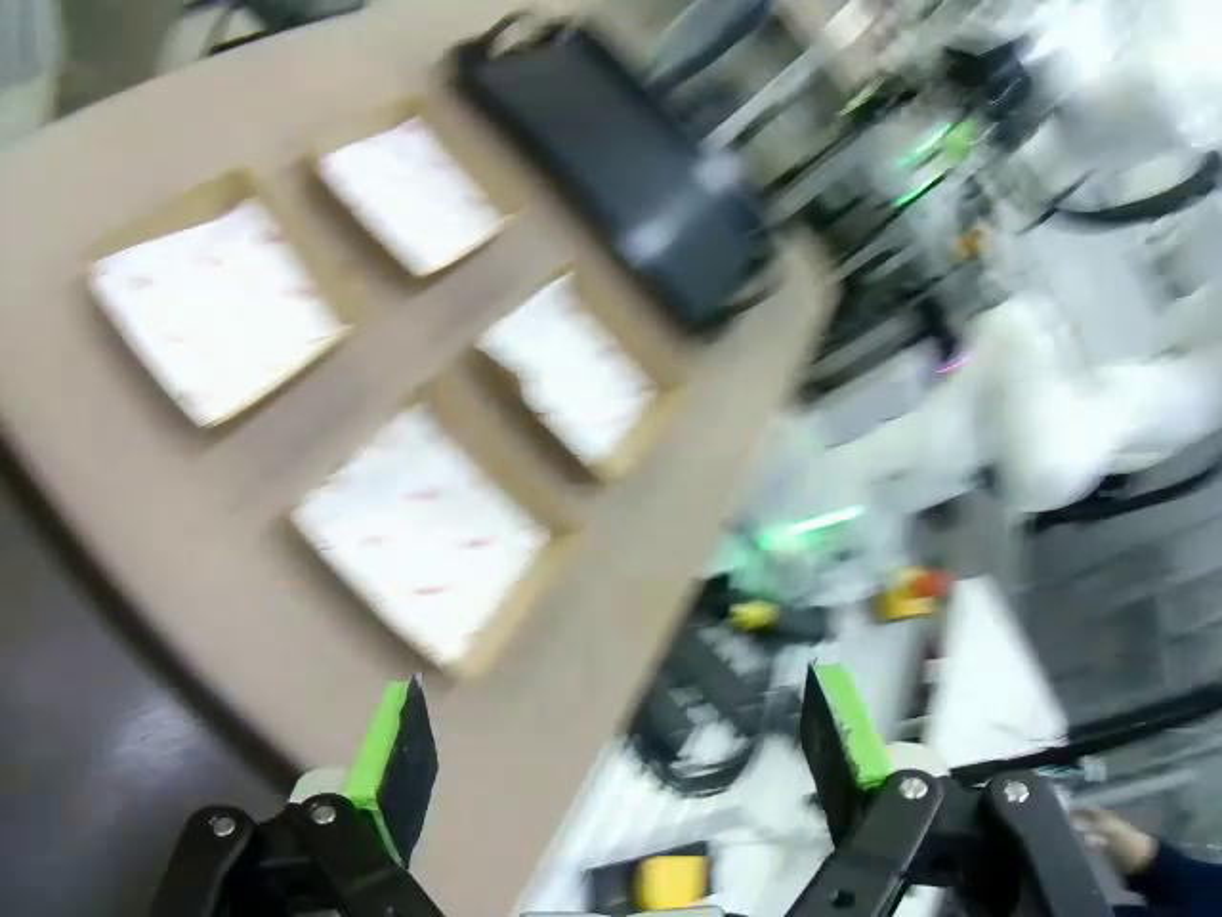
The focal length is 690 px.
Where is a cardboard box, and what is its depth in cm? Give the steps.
Pixel: (422, 535)
Edges: (364, 446), (523, 616)
Size in pixels = √((523 − 364)² + (616 − 446)²) = 233 px
Actual size ≈ 14.6 cm
Depth = focal length × actual size ÷ size in pixels = 690 × 14.6 ÷ 233 = 43.2 cm
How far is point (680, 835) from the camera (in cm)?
61.2
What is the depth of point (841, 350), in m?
2.350
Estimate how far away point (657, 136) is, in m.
0.752
